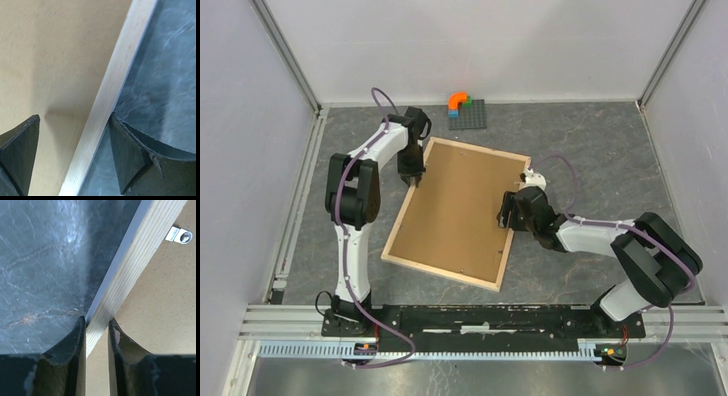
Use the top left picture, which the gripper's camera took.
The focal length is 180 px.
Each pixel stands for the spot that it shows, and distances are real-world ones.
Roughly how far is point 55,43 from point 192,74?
0.376 feet

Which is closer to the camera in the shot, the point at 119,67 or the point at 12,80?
the point at 119,67

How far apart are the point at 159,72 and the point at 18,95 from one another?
130 mm

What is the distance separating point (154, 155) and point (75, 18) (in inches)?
5.21

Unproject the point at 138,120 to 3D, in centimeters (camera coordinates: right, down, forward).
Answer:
(3.3, 1.9, 15.1)

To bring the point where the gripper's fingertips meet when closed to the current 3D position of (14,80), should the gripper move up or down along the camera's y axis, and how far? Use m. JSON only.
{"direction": "up", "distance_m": 0.034}

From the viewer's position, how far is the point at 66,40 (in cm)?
15.7

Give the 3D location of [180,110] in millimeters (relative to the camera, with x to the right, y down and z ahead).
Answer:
(63, 10, 145)

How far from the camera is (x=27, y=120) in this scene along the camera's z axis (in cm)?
12.2

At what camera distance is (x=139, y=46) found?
147mm

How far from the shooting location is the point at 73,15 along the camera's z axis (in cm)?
15.5

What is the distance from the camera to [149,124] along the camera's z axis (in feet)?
0.49

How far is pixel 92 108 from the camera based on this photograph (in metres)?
0.15

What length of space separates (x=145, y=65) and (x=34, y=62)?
0.10 meters

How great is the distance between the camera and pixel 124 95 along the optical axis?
0.499ft

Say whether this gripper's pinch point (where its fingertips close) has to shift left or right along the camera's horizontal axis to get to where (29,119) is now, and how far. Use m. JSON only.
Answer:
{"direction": "left", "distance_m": 0.029}

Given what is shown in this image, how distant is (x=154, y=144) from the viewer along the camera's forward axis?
8.7 cm

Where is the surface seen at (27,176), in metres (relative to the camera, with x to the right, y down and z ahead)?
(-0.045, 0.050, 0.107)

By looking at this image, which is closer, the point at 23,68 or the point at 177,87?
the point at 177,87

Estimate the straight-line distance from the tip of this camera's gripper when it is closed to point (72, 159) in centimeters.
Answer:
4.0

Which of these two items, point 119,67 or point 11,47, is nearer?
point 119,67

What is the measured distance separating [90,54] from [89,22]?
2.8 centimetres

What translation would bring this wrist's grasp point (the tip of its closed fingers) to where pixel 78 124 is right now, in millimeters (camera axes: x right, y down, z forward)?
(3, 6, 12)

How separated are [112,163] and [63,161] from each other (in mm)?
46

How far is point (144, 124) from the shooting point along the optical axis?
15.1 centimetres
